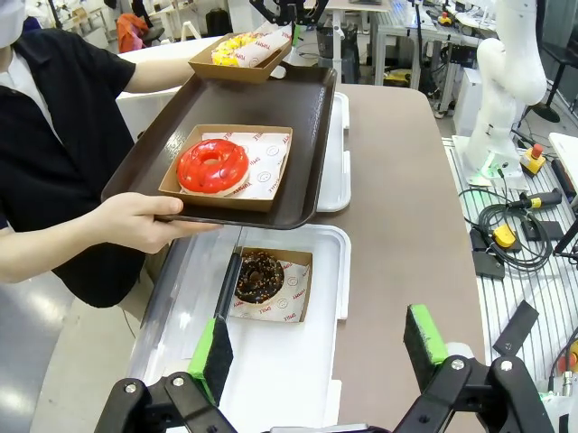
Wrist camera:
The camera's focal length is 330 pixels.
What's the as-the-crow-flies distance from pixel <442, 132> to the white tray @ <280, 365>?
Straight line: 2.299 meters.
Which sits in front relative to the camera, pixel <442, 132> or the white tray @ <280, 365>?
The white tray @ <280, 365> is nearer the lens.
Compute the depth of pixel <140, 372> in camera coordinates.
Close to 0.445 meters.
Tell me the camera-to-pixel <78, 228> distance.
The depth is 0.349 meters.
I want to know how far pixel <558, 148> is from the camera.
About 0.864 meters.
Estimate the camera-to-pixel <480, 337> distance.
That's 0.460 meters.
